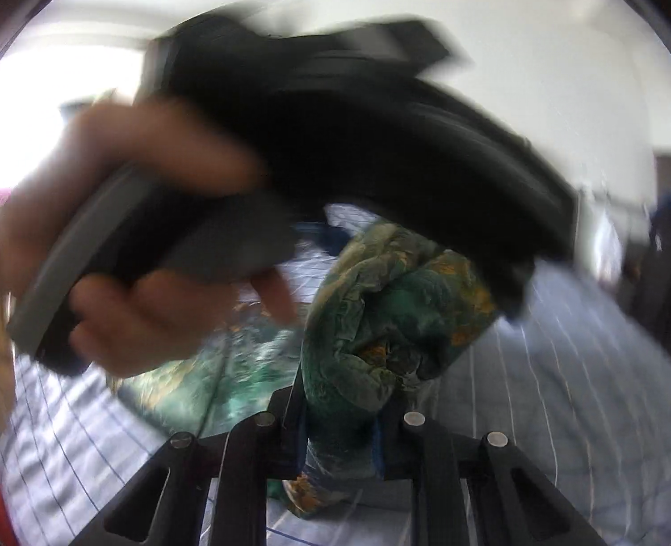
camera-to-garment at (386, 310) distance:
4.2 inches
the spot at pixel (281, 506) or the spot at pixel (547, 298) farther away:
the spot at pixel (547, 298)
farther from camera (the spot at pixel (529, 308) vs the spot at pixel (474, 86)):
the spot at pixel (474, 86)
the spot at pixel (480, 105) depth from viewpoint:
58.9 inches
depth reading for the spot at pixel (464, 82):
56.0 inches
